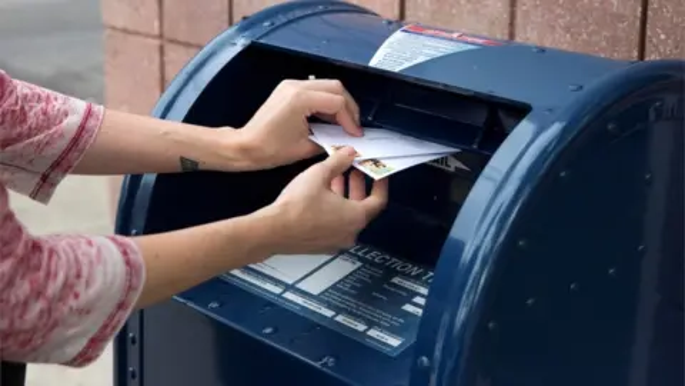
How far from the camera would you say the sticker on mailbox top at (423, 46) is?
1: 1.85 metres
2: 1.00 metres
1: 1.85 metres
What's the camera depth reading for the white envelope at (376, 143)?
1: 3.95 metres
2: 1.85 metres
2: 1.85 metres
